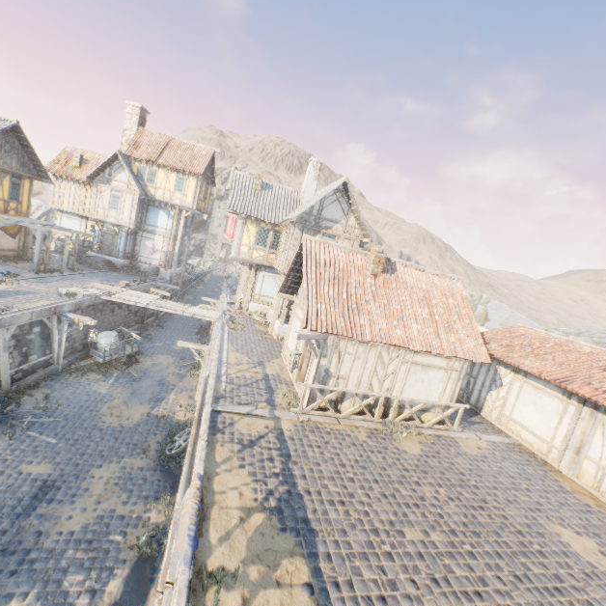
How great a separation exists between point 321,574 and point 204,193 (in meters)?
30.0

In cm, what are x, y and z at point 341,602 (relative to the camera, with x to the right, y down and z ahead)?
(61, 481, 494)

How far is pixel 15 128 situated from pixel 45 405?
1821 cm

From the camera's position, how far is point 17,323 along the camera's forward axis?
42.1 ft

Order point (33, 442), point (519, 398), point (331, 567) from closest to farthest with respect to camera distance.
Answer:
point (331, 567) < point (33, 442) < point (519, 398)

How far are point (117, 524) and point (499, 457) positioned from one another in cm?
1246

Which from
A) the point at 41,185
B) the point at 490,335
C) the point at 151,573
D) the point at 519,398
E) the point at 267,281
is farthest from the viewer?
the point at 41,185

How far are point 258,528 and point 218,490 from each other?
118 centimetres

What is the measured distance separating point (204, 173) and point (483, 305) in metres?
33.9

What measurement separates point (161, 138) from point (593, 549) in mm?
35857

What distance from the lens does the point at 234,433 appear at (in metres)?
8.58

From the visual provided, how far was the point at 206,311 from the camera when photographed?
20224 mm

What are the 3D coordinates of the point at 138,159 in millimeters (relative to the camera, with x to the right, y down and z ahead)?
(-14183, -12363, 26730)

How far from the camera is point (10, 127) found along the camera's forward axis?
19.4 meters

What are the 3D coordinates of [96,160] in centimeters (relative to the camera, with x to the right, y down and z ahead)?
(-1955, -1345, 2930)

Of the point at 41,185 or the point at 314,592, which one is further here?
the point at 41,185

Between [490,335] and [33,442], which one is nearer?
[33,442]

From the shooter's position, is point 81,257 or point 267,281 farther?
point 81,257

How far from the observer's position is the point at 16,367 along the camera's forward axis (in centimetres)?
1316

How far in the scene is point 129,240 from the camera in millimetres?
28324

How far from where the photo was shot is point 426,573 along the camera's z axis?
229 inches

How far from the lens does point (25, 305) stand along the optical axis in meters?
14.1

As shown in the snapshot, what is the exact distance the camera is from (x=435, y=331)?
39.2 ft
